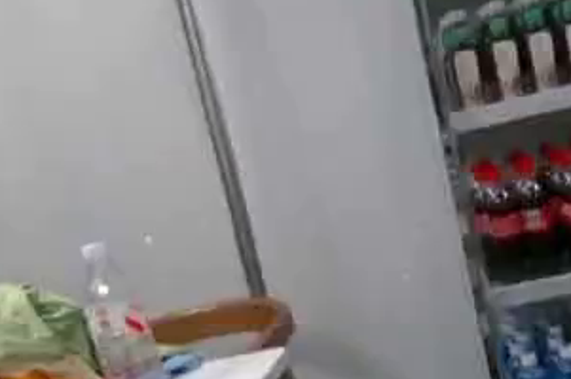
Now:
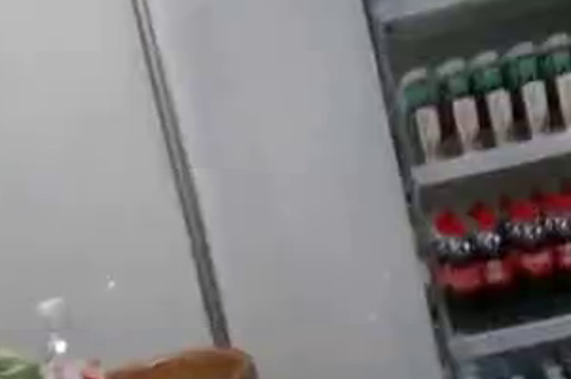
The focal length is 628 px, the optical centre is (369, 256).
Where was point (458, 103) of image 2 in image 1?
[498, 46]
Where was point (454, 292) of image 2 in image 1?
[492, 241]
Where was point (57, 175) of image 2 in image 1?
[94, 126]
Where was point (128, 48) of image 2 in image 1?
out of view
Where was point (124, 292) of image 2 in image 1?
[161, 243]
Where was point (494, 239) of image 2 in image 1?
[533, 187]
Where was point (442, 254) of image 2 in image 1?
[480, 203]
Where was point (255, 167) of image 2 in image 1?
[289, 117]
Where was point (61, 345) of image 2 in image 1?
[104, 289]
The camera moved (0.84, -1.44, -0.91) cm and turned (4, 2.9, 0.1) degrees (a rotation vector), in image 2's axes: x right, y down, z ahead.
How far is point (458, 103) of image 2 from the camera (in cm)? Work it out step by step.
Match in image 1: (498, 46)
Lens distortion: small
Corrected for the turn = (498, 46) rotated by (-4, -2.9, -0.1) degrees = (463, 95)
Shift in y = 95 - 103 = -8 px, too small to triangulate
Estimated depth: about 124.7 cm
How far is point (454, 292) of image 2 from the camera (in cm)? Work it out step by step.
Match in image 1: (492, 241)
Lens distortion: small
Corrected for the turn = (492, 241) rotated by (-4, -2.9, -0.1) degrees = (459, 285)
Shift in y = 285 - 292 = -7 px, too small to triangulate
Estimated depth: about 131.2 cm
